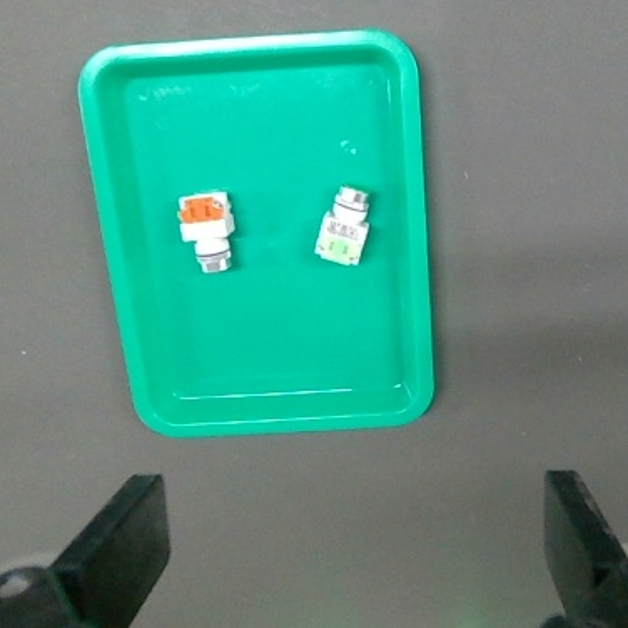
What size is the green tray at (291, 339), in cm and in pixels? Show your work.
Actual span ≈ 32.9 cm
Opposite edges: (245, 39), (271, 431)
Span in the image = √((271 - 245)² + (431 - 39)²) = 393 px
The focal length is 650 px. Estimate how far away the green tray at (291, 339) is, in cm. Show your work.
Depth = focal length × actual span / span in the image = 650 × 32.9 / 393 = 54.4 cm
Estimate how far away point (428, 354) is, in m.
0.56
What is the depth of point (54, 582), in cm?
10.9
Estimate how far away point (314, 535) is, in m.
0.63
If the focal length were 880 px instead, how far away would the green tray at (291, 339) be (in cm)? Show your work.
Depth = focal length × actual span / span in the image = 880 × 32.9 / 393 = 73.7 cm
